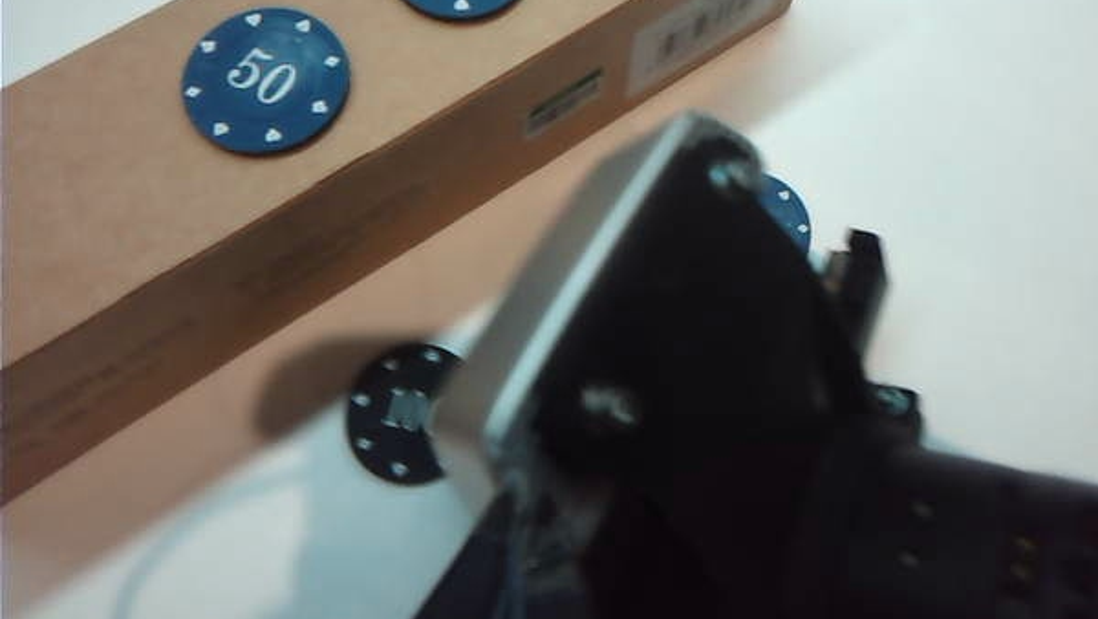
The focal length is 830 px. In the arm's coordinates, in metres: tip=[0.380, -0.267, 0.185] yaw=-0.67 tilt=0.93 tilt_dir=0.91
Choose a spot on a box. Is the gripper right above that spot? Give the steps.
Box: at (165, 222)
Where the gripper would land: (569, 553)
Error right in the picture ≈ -0.091 m
Error up in the picture ≈ 0.066 m
Picture right, in the arm's axes = (cos(yaw), sin(yaw)) = (cos(-0.67), sin(-0.67)) = (0.784, -0.621)
Picture up, in the arm's axes = (-sin(yaw), cos(yaw)) = (0.621, 0.784)
Move = error right × picture right + error up × picture up = -0.091 × (0.784, -0.621) + 0.066 × (0.621, 0.784) = (-0.030, 0.108) m
Target = tip + move = (0.380, -0.267) + (-0.030, 0.108) = (0.350, -0.159) m
Length of the move = √((-0.030)² + 0.108²) = 0.112 m
Lined up (within 0.02 m)? 0.112 ≥ 0.02, so no
